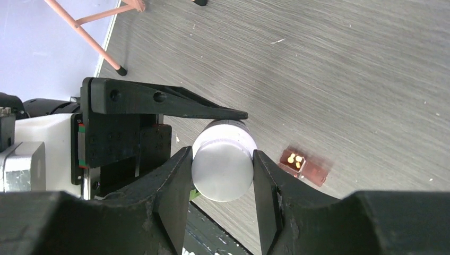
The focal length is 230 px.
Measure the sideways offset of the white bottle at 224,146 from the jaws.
right by 0.002 meters
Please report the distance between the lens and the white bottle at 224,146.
0.137 meters
